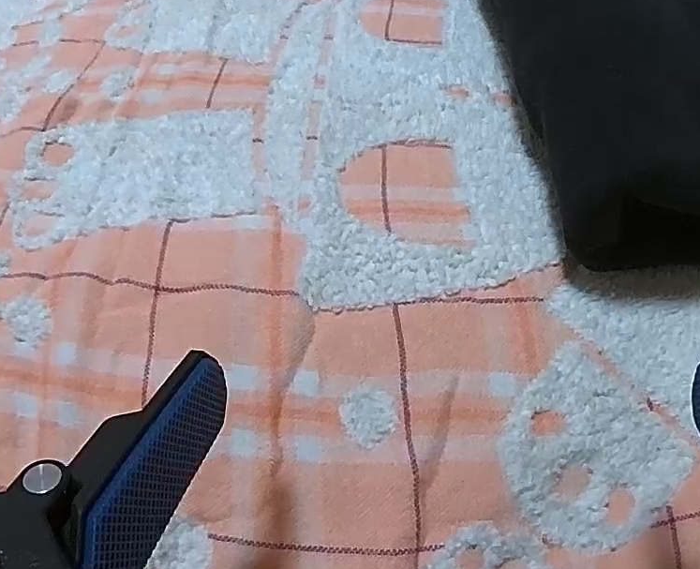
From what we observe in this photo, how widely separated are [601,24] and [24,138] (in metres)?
0.248

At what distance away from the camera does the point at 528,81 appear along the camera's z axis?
0.671 ft

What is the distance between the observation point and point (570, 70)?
182 mm

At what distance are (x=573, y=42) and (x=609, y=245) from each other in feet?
0.254

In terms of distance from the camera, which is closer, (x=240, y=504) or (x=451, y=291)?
(x=240, y=504)

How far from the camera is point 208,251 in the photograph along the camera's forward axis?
19.2 cm

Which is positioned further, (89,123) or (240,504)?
(89,123)

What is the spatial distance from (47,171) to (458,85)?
0.185m

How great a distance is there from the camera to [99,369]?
0.168m

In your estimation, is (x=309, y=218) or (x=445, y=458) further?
(x=309, y=218)

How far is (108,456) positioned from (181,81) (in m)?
0.206

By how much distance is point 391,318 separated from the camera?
6.95 inches

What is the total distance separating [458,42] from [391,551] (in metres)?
0.230

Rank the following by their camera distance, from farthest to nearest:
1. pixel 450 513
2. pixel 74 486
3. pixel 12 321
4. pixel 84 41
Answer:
pixel 84 41 > pixel 12 321 > pixel 450 513 > pixel 74 486

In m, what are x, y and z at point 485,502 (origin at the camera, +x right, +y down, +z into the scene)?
(0.035, 0.061, 0.147)

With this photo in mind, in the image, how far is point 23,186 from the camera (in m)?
0.212

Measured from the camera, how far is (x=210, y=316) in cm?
17.8

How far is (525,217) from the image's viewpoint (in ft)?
0.650

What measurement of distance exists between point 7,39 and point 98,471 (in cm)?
30.3

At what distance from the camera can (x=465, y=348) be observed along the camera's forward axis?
0.558 feet

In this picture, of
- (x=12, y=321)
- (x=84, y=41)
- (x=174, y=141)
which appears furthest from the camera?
(x=84, y=41)

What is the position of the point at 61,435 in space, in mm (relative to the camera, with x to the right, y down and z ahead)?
(-90, 48, 159)

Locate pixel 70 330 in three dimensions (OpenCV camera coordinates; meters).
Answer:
(-0.093, 0.018, 0.175)
